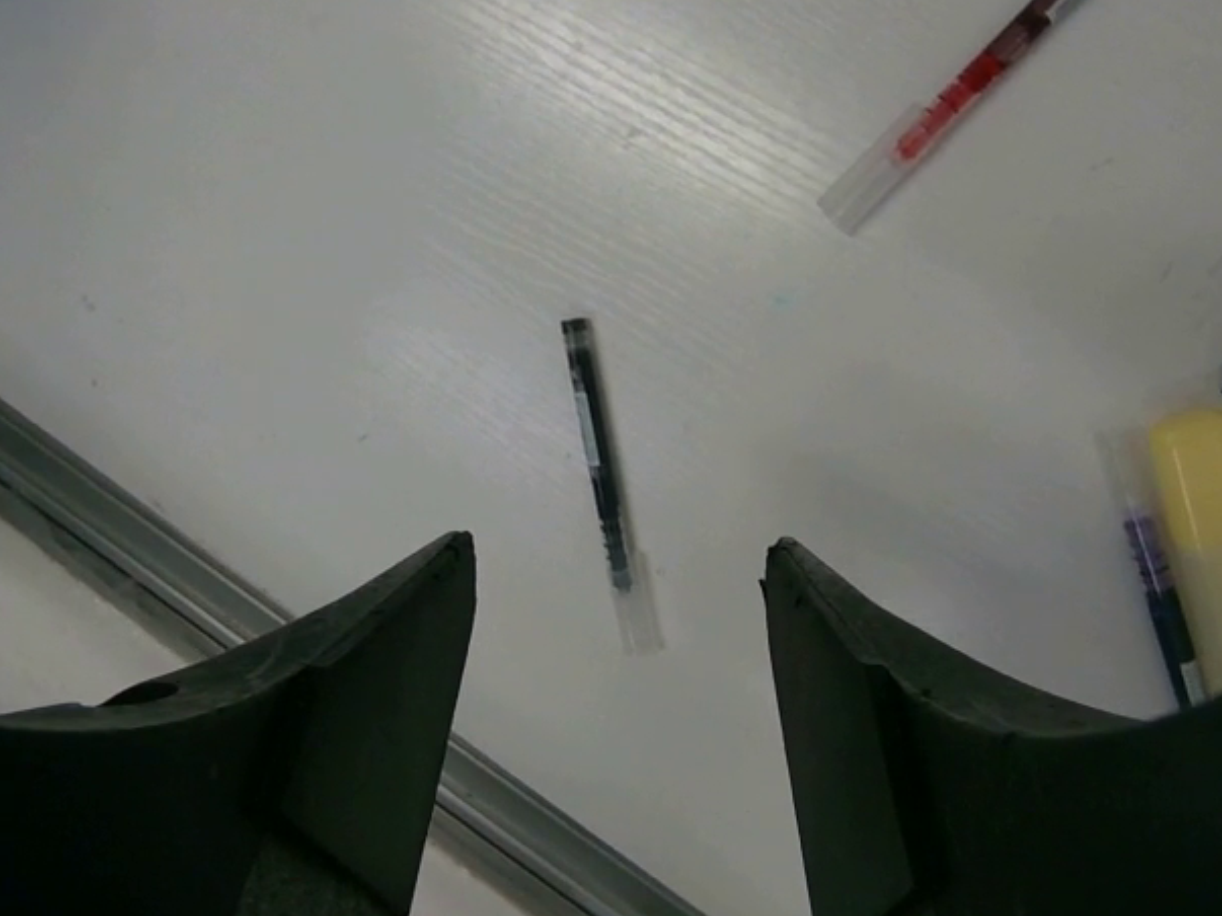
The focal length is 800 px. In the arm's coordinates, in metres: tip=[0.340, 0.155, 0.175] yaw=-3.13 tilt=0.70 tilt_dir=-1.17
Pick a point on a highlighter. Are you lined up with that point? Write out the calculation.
Highlighter: at (1218, 548)
Going straight down, the gripper lands at: (765, 407)
Gap right in the image: about 0.147 m
Gap up in the image: about -0.034 m
Image right, in the arm's axes = (cos(yaw), sin(yaw)) = (cos(-3.13), sin(-3.13)) = (-1.000, -0.012)
Image up, in the arm's axes = (-sin(yaw), cos(yaw)) = (0.012, -1.000)
Move = gap right * image right + gap up * image up = 0.147 * (-1.000, -0.012) + (-0.034) * (0.012, -1.000) = (-0.147, 0.032) m
Target = tip + move = (0.340, 0.155) + (-0.147, 0.032) = (0.193, 0.187) m
Distance to move = sqrt((-0.147)^2 + 0.032^2) = 0.150 m
Lined up (within 0.02 m)? 0.150 >= 0.02, so no
